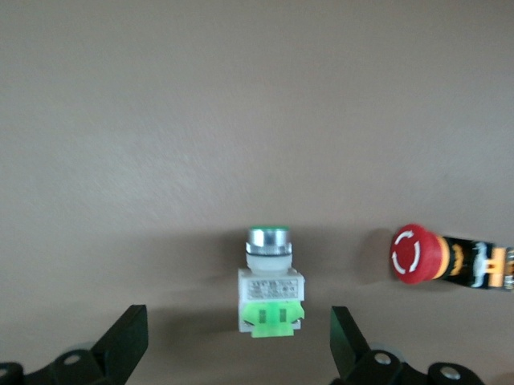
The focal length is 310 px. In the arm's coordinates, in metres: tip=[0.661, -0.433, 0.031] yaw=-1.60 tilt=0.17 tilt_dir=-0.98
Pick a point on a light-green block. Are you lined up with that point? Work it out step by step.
Light-green block: pixel (271, 287)
Going straight down, the gripper lands at: (239, 310)
Error right in the image ≈ 0.018 m
Error up in the image ≈ 0.012 m
Image right, in the arm's axes = (cos(yaw), sin(yaw)) = (cos(-1.60), sin(-1.60)) = (-0.029, -1.000)
Image up, in the arm's axes = (-sin(yaw), cos(yaw)) = (1.000, -0.029)
Move = error right · image right + error up · image up = 0.018 · (-0.029, -1.000) + 0.012 · (1.000, -0.029) = (0.011, -0.018) m
New position = tip + move = (0.661, -0.433) + (0.011, -0.018) = (0.672, -0.451) m
Distance to move = √(0.011² + (-0.018)²) = 0.021 m
Lined up (within 0.02 m)? 0.021 ≥ 0.02, so no
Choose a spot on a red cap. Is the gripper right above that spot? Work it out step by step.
Red cap: pixel (438, 261)
Going straight down, the gripper lands at: (239, 310)
Error right in the image ≈ 0.119 m
Error up in the image ≈ 0.020 m
Image right, in the arm's axes = (cos(yaw), sin(yaw)) = (cos(-1.60), sin(-1.60)) = (-0.029, -1.000)
Image up, in the arm's axes = (-sin(yaw), cos(yaw)) = (1.000, -0.029)
Move = error right · image right + error up · image up = 0.119 · (-0.029, -1.000) + 0.020 · (1.000, -0.029) = (0.017, -0.120) m
New position = tip + move = (0.661, -0.433) + (0.017, -0.120) = (0.678, -0.553) m
Distance to move = √(0.017² + (-0.120)²) = 0.121 m
Lined up (within 0.02 m)? 0.121 ≥ 0.02, so no
